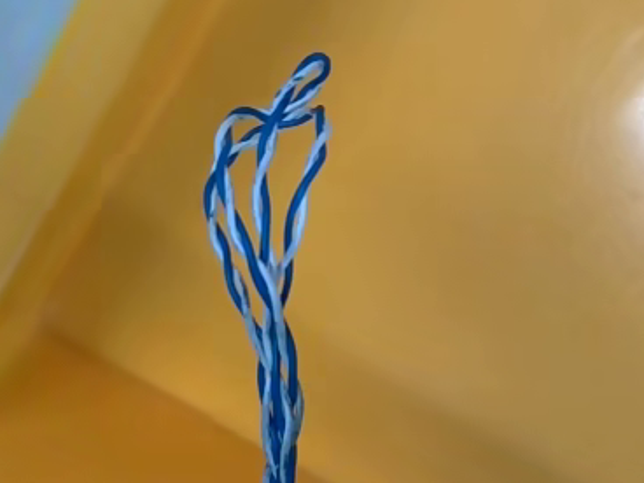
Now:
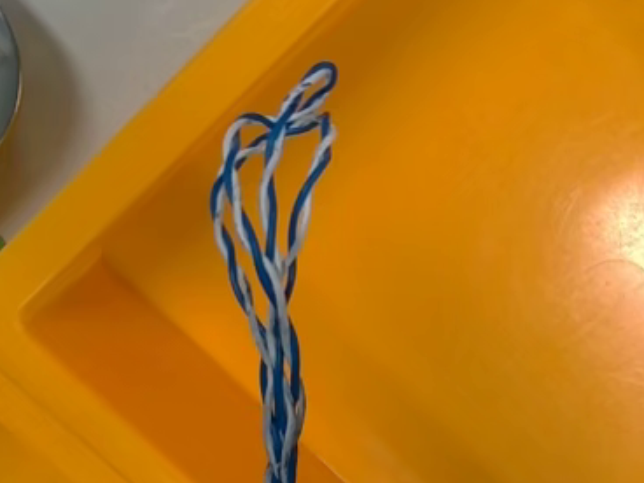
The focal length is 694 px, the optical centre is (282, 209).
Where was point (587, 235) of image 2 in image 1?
[607, 178]
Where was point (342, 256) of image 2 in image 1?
[315, 264]
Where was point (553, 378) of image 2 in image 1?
[602, 352]
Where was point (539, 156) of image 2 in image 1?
[527, 95]
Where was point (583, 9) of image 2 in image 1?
out of view
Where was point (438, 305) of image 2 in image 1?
[443, 296]
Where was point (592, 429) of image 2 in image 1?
out of view
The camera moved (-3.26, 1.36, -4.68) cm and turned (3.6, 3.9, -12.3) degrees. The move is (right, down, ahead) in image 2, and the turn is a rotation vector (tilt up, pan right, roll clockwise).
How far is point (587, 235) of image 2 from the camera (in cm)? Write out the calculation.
Match in image 1: (607, 178)
Lens distortion: small
Corrected for the turn = (607, 178) rotated by (-3.6, -3.9, 12.3) degrees = (547, 285)
Shift in y = 285 − 235 = 50 px
Pixels from centre = 285 − 209 = 76 px
Depth = (focal length × move down − pixels from centre × move ahead) / shift = (694 × 1.36 − 76 × (-4.68)) / 50 = (943.84 − (-355.68)) / 50 = 1299.52 / 50 = 26.0 cm
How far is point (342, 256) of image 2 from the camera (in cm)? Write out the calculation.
Match in image 1: (315, 264)
Lens distortion: small
Corrected for the turn = (315, 264) rotated by (-3.6, -3.9, 12.3) degrees = (251, 309)
Shift in x = 251 − 342 = -91 px
Pixels from centre = 251 − 282 = -31 px
Depth = (focal length × move right − pixels from centre × move ahead) / shift = (694 × (-3.26) − (-31) × (-4.68)) / (-91) = (-2262.44 − 145.08) / (-91) = -2407.52 / (-91) = 26.5 cm
